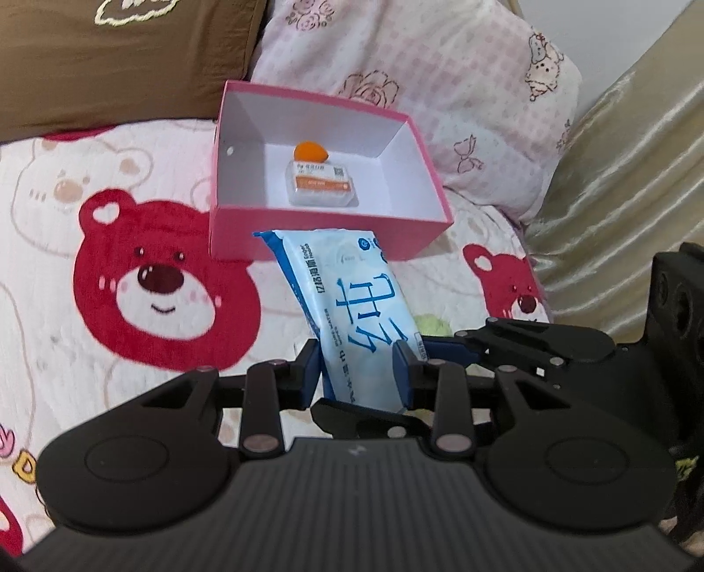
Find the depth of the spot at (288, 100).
About 15.7 in.
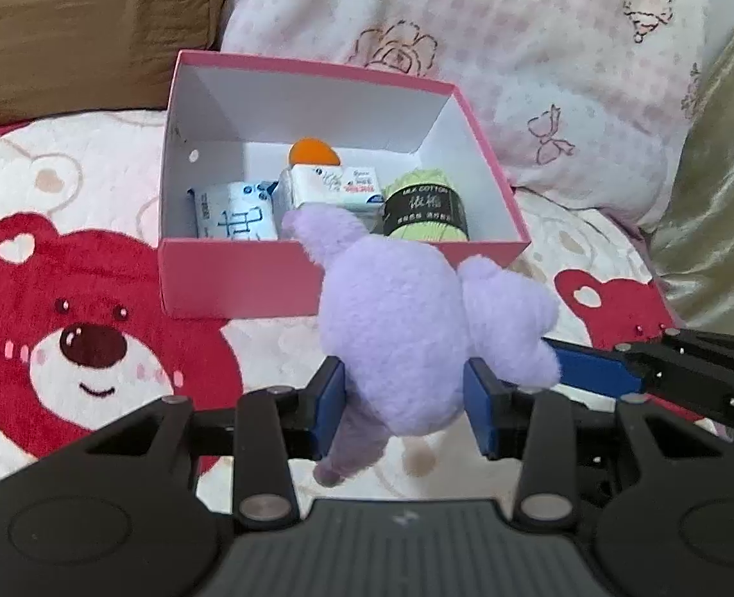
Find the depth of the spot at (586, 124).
About 20.5 in.
